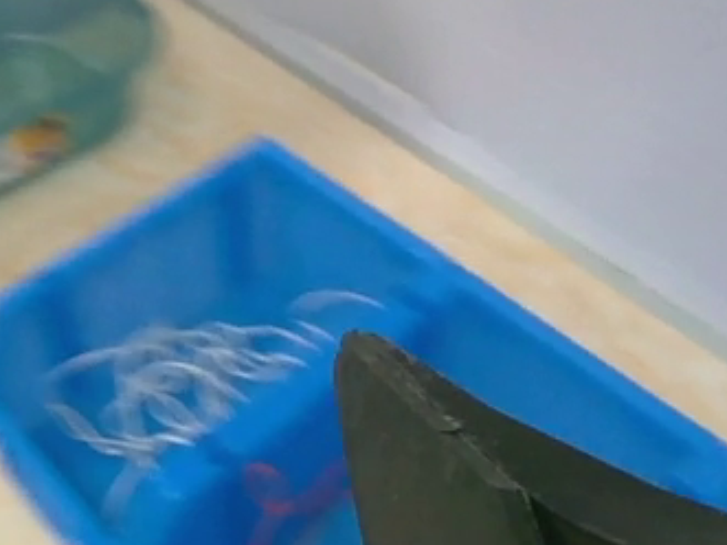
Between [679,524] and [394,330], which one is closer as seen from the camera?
[679,524]

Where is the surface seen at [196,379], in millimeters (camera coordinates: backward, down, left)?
(-576, 65, 102)

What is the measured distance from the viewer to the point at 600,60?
0.644m

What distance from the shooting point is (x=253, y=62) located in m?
0.835

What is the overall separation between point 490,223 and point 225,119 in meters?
0.229

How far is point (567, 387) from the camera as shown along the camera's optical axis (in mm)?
500

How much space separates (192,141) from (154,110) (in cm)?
5.3

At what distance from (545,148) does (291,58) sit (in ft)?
0.830

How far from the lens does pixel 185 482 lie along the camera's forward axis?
0.427 meters

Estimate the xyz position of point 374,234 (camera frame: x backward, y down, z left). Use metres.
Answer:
(-0.547, -0.022, -0.004)

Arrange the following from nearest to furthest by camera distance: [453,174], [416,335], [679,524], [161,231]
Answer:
[679,524] → [416,335] → [161,231] → [453,174]

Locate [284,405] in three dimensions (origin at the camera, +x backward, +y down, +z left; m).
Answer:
(-0.459, 0.063, 0.039)

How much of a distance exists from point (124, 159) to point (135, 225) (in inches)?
8.68

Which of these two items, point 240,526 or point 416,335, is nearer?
point 240,526

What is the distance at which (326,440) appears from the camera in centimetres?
49.7

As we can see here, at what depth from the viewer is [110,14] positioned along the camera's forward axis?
78.9cm

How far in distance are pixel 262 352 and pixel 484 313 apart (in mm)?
150

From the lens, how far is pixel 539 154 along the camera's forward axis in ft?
2.383

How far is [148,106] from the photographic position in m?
0.785

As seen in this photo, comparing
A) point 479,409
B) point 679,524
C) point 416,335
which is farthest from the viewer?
point 416,335

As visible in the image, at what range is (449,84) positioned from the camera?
0.756 m

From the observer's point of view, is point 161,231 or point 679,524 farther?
point 161,231

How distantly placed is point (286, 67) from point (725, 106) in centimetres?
37.5
